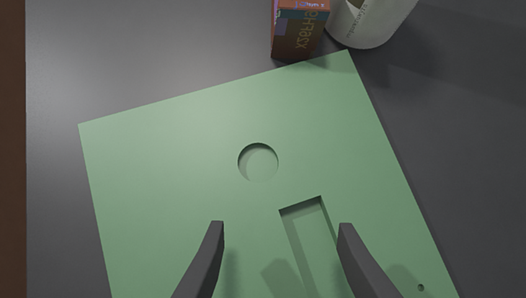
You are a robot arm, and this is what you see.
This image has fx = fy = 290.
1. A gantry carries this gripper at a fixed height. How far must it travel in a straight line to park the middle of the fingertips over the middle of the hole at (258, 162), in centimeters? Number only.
4.9
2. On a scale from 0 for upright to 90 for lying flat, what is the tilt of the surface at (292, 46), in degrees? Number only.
0
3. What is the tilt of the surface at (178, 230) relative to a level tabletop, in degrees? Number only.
0
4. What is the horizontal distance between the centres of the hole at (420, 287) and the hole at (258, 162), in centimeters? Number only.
13.4
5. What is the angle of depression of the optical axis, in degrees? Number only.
75
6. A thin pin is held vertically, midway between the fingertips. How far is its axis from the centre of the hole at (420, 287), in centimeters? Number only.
10.1
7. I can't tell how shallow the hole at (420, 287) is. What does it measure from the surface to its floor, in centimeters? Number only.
0.4
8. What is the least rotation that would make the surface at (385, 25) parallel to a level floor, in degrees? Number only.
90
